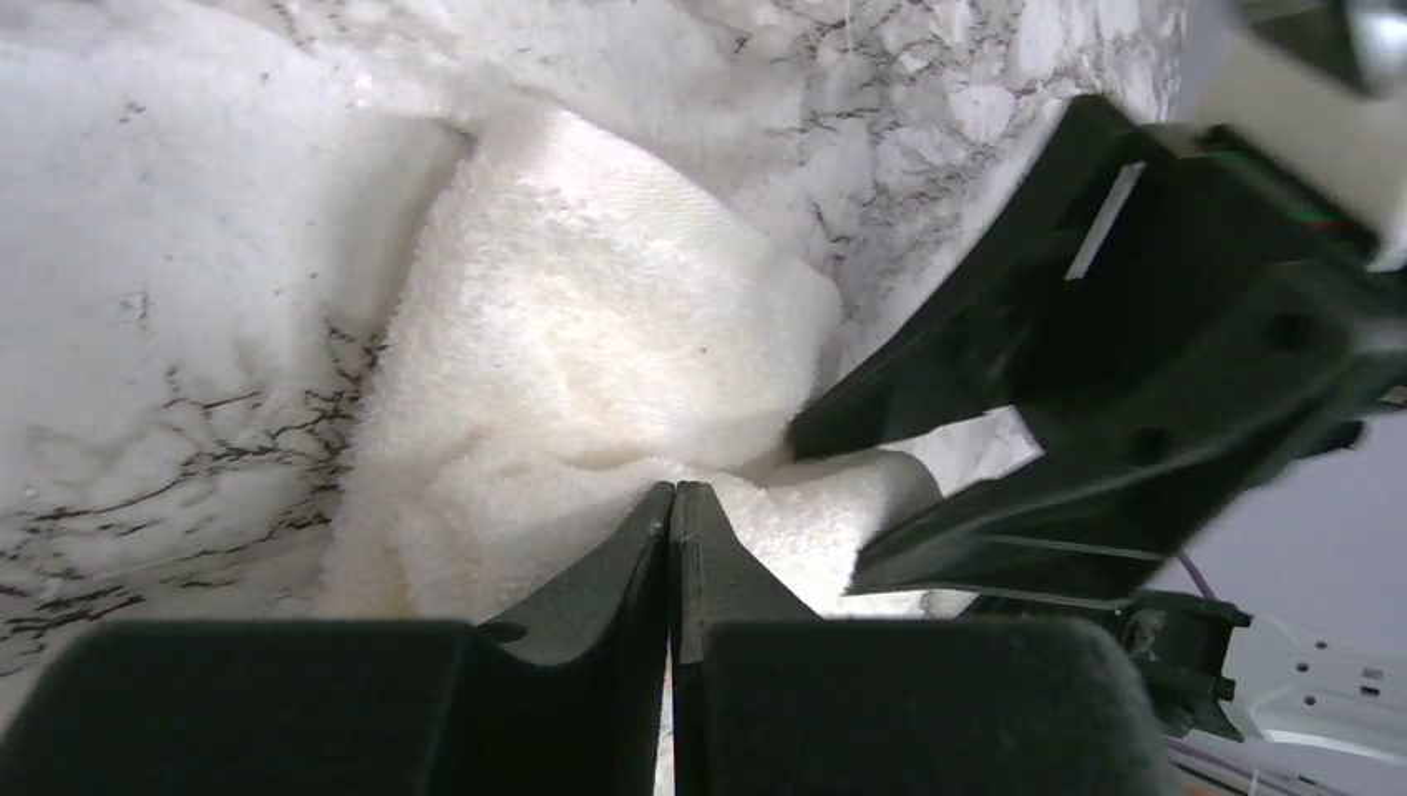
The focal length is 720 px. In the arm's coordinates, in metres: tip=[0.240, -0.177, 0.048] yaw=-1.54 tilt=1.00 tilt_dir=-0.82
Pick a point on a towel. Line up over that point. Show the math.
Towel: pixel (608, 357)
Going straight down, the gripper lands at: (597, 468)
Error right in the picture ~ 0.004 m
Error up in the picture ~ 0.025 m
Picture right, in the arm's axes = (cos(yaw), sin(yaw)) = (cos(-1.54), sin(-1.54)) = (0.031, -1.000)
Picture up, in the arm's axes = (-sin(yaw), cos(yaw)) = (1.000, 0.031)
Move = error right * picture right + error up * picture up = 0.004 * (0.031, -1.000) + 0.025 * (1.000, 0.031) = (0.025, -0.003) m
New position = tip + move = (0.240, -0.177) + (0.025, -0.003) = (0.265, -0.180) m
Distance to move = sqrt(0.025**2 + (-0.003)**2) = 0.025 m
Lined up to begin with (within 0.02 m)? 0.025 >= 0.02, so no
